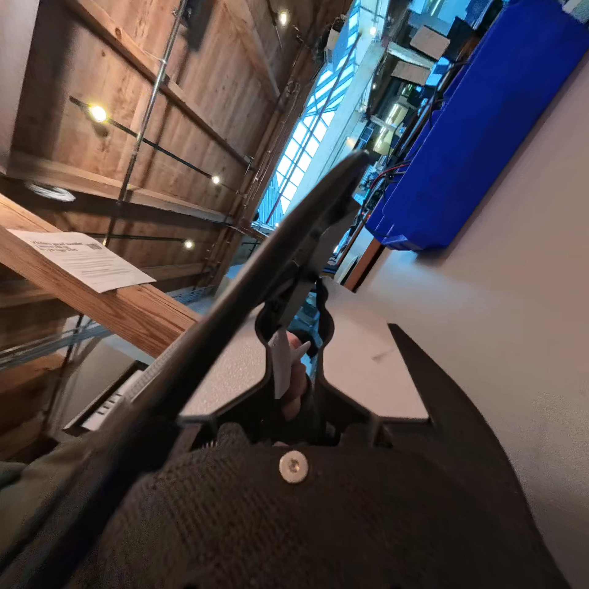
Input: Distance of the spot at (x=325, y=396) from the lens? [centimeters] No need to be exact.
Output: About 7 cm
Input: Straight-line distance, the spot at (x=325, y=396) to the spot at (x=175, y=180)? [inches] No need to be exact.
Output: About 176 in
